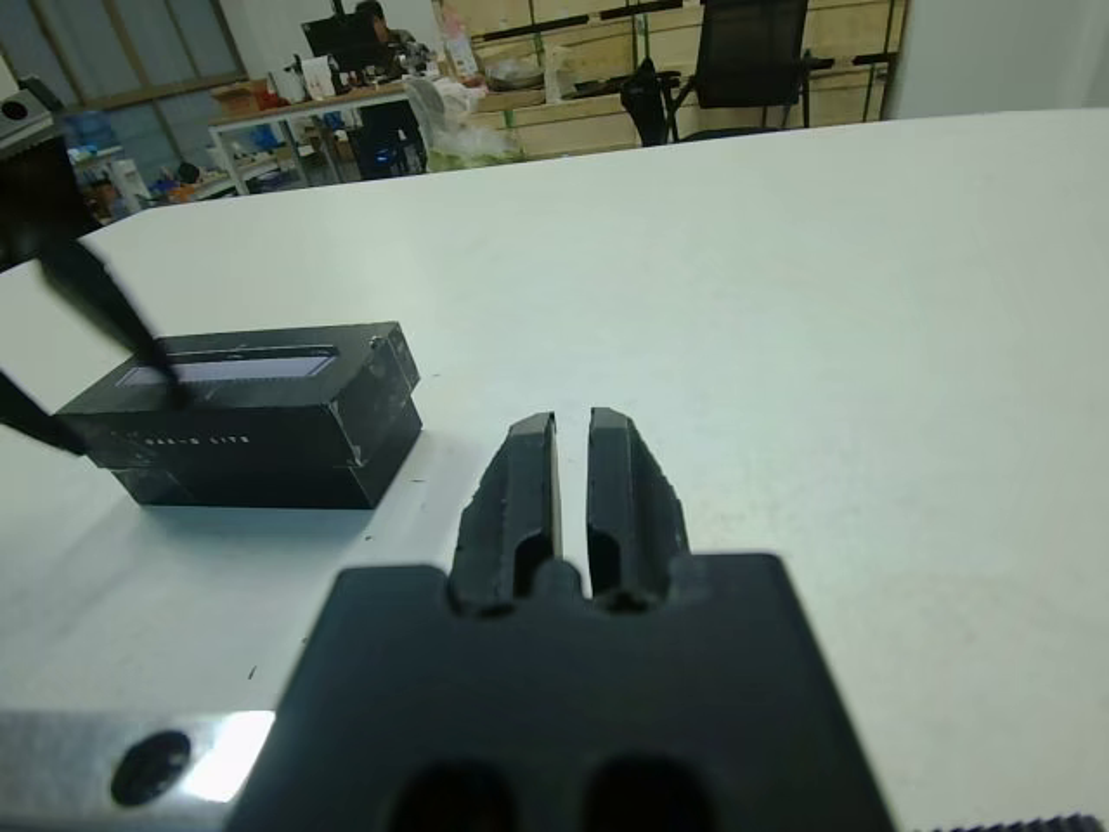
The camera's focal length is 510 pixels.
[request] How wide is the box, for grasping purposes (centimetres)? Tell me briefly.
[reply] Close to 6.7 cm.
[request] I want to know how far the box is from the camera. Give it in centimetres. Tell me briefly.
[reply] Around 17.0 cm.
